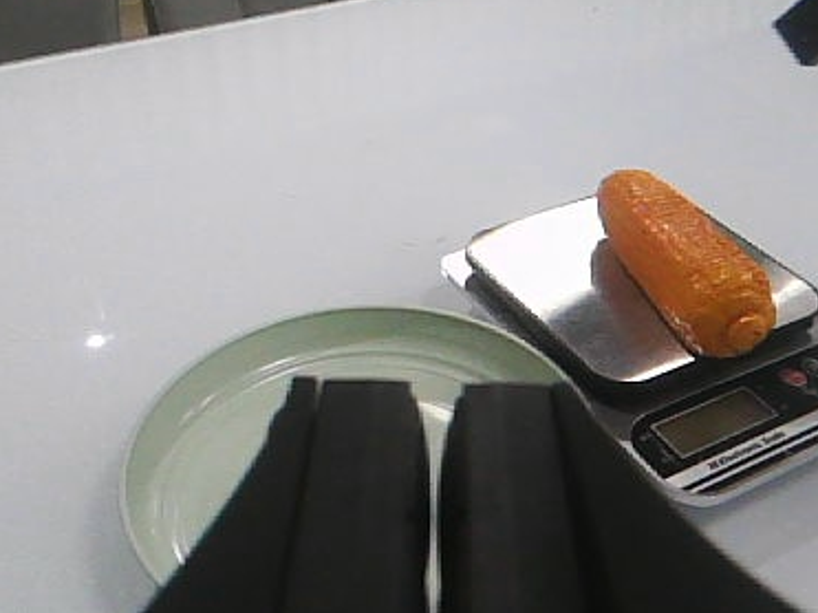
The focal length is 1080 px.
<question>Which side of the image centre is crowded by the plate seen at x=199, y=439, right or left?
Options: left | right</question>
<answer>left</answer>
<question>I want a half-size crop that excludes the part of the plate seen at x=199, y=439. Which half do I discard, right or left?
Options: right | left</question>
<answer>left</answer>
